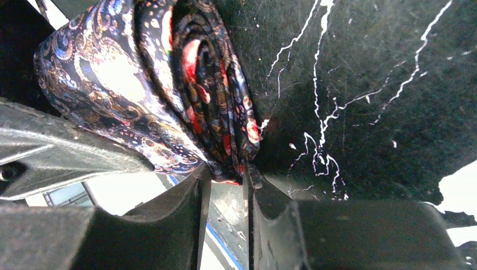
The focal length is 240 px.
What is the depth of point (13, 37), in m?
0.123
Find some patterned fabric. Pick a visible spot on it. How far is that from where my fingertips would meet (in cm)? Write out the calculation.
Where the fingertips would meet: at (226, 166), depth: about 14.9 cm
Patterned fabric: at (141, 79), depth: about 9.3 cm
Ahead = object depth - fingertip depth = 9.3 - 14.9 = -5.6 cm
Right of the fingertips: about -2.9 cm
Down from the fingertips: about -4.0 cm
Distance = sqrt(ahead^2 + right^2 + down^2) = sqrt((-5.6)^2 + (-2.9)^2 + (-4.0)^2) = 7.5 cm
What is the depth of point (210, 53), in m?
0.108
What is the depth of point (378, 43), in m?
0.068
